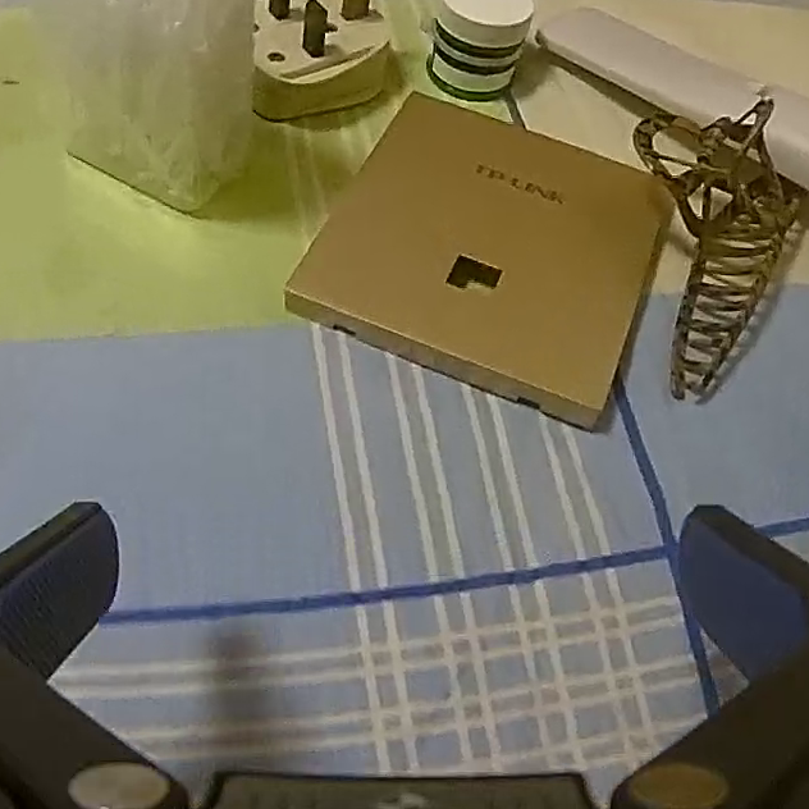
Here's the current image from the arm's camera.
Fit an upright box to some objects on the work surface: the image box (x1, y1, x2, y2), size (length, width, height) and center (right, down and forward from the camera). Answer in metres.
- metal hair clip: [634, 99, 800, 398], [0.061, 0.052, 0.035], [0.090, -0.042, 0.247] m

